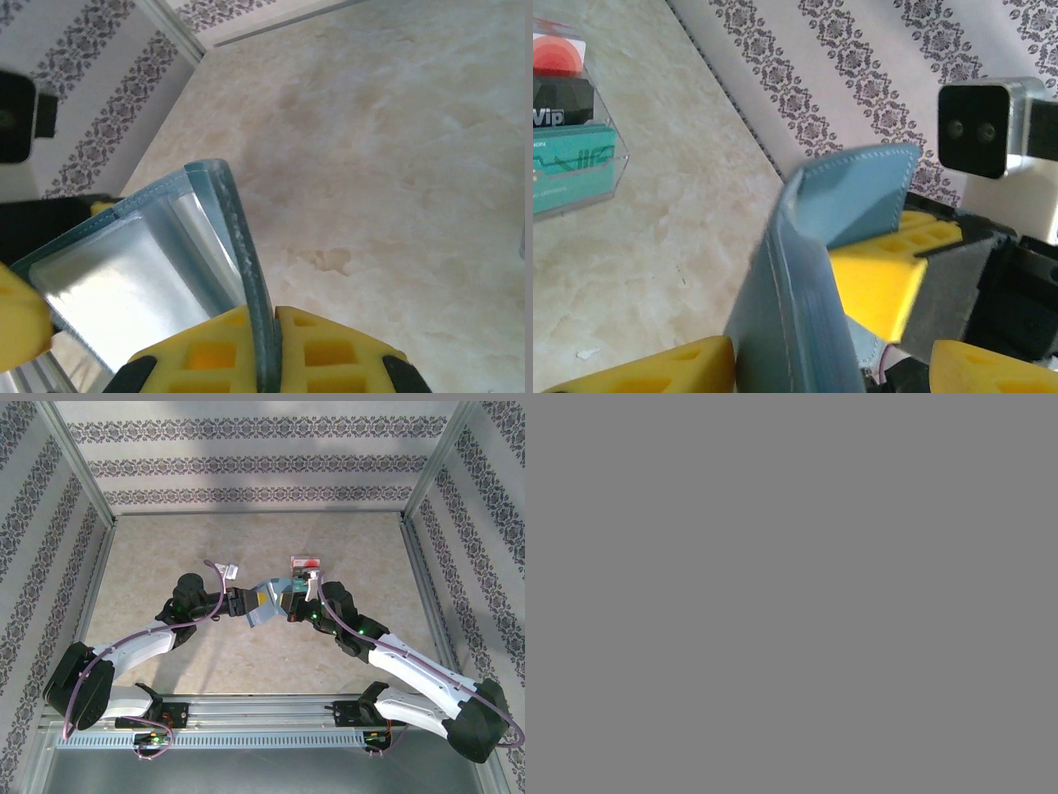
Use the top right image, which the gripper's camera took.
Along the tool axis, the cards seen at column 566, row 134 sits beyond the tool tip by 19.9 cm.
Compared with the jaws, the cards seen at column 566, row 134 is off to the left.
